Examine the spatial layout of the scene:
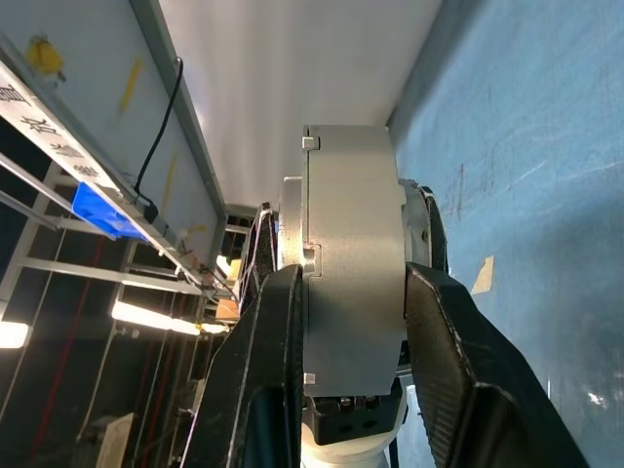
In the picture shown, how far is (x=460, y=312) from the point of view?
73 mm

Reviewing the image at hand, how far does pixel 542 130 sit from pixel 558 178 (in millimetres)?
51

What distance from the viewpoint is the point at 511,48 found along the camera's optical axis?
1.143 ft

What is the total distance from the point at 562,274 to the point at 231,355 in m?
0.22

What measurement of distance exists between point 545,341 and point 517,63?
0.24m

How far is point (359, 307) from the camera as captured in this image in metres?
0.09

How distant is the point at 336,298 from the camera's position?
0.09 meters

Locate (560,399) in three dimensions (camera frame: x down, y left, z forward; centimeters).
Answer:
(8.7, -13.5, 20.3)

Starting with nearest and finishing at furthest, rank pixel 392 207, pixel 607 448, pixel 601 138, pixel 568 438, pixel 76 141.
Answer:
1. pixel 568 438
2. pixel 392 207
3. pixel 607 448
4. pixel 601 138
5. pixel 76 141

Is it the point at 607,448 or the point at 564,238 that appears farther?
the point at 564,238

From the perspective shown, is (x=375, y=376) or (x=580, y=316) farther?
(x=580, y=316)

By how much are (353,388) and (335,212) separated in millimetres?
51

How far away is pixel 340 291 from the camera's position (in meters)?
0.09

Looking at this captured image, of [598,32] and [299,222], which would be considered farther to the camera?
[598,32]

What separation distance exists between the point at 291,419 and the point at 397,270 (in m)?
0.04

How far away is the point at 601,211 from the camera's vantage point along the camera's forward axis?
0.20m

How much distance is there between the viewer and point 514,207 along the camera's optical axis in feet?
0.95

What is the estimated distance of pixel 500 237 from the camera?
0.30 meters

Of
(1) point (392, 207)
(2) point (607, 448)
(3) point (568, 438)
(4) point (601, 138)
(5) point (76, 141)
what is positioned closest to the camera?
(3) point (568, 438)

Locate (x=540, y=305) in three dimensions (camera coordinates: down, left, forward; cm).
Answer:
(4.2, -14.2, 23.3)

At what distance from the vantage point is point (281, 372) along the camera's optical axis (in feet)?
0.21

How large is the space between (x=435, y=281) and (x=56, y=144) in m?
0.48

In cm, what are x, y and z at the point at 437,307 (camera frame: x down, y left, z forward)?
(1.4, -2.5, 7.5)
